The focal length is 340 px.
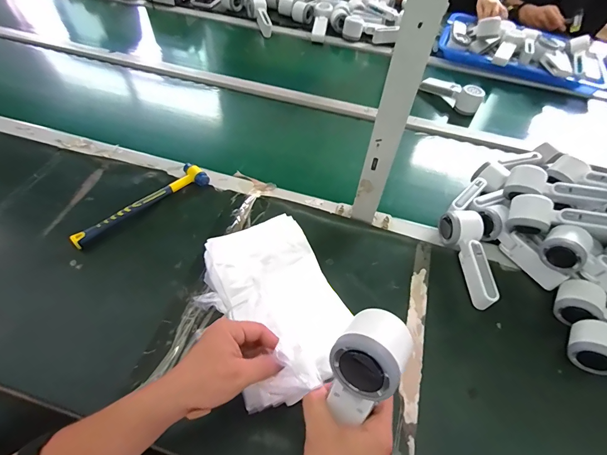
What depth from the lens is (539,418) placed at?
46.8 cm

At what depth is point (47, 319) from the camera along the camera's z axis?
1.635ft

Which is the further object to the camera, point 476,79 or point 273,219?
point 476,79

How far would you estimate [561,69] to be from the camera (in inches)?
37.09

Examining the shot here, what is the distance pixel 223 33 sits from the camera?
3.985 feet

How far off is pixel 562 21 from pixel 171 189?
1.394 meters

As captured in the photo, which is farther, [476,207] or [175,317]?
[476,207]

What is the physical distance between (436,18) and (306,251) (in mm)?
327

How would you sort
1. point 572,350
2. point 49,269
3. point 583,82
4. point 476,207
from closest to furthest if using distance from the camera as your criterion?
point 572,350
point 49,269
point 476,207
point 583,82

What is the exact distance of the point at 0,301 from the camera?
1.669ft

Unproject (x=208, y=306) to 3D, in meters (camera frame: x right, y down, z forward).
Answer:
(-0.124, 0.104, 0.451)

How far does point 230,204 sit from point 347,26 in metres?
0.765

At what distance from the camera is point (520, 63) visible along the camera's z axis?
38.12 inches

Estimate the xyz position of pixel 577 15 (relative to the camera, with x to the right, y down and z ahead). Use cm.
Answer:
(85.2, -66.0, 107.1)

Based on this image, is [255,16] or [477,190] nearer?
[477,190]

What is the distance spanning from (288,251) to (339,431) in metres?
0.257

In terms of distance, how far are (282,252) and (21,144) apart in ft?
2.013

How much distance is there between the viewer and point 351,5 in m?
1.134

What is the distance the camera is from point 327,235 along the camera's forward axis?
0.588m

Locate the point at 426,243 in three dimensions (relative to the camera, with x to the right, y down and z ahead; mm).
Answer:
(215, 29, 600)

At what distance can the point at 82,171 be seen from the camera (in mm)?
658

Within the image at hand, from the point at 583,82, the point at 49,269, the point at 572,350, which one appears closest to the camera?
the point at 572,350

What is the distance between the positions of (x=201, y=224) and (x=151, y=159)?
19.9cm
